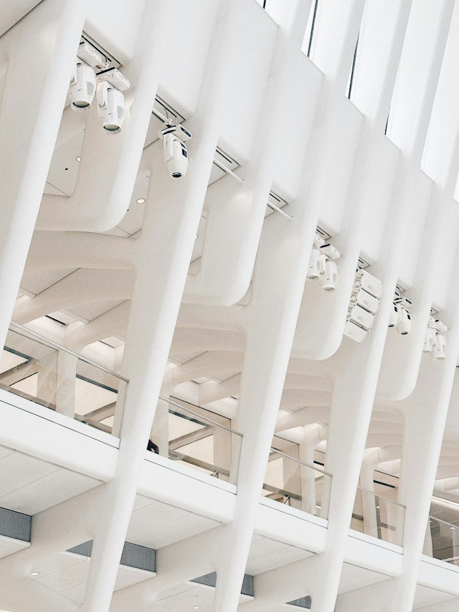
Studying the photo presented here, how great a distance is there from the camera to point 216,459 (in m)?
11.8

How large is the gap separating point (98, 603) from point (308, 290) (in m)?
5.78

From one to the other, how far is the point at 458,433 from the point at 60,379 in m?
10.2

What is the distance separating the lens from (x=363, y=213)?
13.3 meters

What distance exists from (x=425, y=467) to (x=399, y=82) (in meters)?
6.71

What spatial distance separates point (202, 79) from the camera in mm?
11021

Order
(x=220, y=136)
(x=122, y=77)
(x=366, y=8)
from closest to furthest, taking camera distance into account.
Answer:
1. (x=122, y=77)
2. (x=220, y=136)
3. (x=366, y=8)

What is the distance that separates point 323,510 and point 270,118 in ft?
19.7

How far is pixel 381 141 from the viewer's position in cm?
1309

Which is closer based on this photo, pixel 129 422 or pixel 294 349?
pixel 129 422

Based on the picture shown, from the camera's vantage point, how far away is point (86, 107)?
9.44m

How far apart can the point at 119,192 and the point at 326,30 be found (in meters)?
5.47

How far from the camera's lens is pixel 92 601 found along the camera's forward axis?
32.3 ft

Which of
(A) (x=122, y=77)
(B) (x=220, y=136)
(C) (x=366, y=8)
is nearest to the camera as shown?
(A) (x=122, y=77)

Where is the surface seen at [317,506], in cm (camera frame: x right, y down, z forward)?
(136, 312, 1335)

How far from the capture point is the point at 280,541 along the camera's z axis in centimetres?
1278

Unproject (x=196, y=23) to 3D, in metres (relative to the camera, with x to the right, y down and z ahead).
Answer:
(-0.41, -3.52, 10.94)

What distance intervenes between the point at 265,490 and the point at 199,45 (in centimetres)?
685

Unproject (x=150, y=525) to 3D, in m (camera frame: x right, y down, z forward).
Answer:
(-1.10, 3.07, 12.07)

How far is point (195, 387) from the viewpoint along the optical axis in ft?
73.6

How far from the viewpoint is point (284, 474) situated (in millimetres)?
13845

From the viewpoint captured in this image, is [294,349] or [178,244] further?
[294,349]
